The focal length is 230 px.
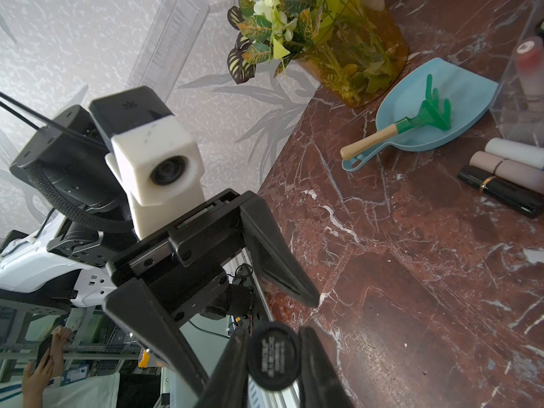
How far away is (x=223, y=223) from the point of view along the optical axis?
16.8 cm

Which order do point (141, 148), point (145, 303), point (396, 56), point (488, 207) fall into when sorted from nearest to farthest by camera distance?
point (141, 148)
point (145, 303)
point (488, 207)
point (396, 56)

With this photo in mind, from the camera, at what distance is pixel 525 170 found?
23.6cm

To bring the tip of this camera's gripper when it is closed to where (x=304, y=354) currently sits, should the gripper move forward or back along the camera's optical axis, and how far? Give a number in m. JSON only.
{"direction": "back", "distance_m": 0.018}

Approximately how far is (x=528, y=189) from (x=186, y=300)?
343 mm

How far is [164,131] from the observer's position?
0.344ft

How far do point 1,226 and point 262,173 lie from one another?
0.702 meters

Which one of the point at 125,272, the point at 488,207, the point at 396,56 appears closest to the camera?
the point at 125,272

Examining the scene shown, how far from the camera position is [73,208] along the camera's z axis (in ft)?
0.641

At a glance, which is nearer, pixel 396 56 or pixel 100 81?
pixel 396 56

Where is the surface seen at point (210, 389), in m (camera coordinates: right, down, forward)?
(-0.017, 0.048, 0.063)

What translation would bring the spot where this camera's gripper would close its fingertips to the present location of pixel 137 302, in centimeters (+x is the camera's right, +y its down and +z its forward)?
(-7.4, -0.1, 3.0)

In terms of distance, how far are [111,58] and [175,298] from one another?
1.930ft

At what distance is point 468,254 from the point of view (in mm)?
261

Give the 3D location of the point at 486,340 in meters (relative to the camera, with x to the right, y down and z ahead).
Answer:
(0.214, 0.127, 0.228)

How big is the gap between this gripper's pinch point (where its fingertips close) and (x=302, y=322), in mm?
355

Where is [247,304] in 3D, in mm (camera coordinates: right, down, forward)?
(-56, 214, 523)

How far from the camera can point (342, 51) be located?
0.427 metres

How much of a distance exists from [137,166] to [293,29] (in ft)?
1.277

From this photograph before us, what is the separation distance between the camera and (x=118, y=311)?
121 mm

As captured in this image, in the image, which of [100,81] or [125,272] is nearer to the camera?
[125,272]

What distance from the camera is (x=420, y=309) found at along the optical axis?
0.919 ft

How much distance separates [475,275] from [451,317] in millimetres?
50

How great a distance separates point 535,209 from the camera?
22.1 centimetres

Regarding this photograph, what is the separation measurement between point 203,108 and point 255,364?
651 mm

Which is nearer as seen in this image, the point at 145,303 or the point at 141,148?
the point at 141,148

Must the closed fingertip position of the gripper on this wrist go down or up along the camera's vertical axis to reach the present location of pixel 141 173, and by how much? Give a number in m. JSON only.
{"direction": "up", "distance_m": 0.064}
